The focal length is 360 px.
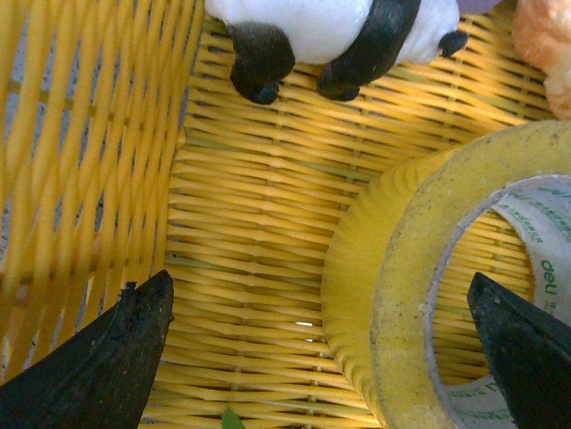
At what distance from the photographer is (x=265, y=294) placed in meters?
0.13

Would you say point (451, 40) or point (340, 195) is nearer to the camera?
point (451, 40)

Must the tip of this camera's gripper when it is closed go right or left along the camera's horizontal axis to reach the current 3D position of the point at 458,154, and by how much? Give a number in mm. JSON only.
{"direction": "right", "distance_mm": 34}

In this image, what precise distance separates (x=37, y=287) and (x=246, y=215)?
68 mm

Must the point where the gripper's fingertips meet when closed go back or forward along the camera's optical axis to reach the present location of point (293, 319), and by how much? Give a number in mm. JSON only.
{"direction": "forward", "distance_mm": 33}

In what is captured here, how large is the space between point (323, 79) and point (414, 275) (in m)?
0.07

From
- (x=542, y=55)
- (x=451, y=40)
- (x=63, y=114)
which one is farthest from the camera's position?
(x=542, y=55)

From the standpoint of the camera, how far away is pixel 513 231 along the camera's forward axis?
0.500 feet

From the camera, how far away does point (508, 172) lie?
9.4 centimetres

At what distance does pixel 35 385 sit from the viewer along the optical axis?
60 millimetres

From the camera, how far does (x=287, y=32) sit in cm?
9.9

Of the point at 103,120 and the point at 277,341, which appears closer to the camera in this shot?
the point at 103,120

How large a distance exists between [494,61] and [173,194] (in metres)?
0.14

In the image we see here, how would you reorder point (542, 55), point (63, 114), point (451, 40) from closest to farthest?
1. point (63, 114)
2. point (451, 40)
3. point (542, 55)

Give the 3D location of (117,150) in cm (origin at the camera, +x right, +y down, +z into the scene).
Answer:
(-4.9, -2.0, 10.3)

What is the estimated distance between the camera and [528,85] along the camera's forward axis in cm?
15.2

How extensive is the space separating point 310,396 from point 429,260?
0.256 ft

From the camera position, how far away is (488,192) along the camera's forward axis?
9.3 cm

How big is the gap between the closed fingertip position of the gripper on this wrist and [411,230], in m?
0.03

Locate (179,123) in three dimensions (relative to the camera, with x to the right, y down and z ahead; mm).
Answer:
(-38, -35, 128)

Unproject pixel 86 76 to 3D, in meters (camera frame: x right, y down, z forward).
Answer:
(-0.050, -0.036, 0.089)

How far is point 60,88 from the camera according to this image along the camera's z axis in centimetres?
8.3

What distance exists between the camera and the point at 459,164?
0.300ft

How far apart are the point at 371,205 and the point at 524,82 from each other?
0.326 ft

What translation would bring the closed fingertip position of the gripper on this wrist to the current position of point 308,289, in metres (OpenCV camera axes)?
(-0.001, 0.008, 0.035)

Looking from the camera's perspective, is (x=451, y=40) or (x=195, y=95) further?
(x=195, y=95)
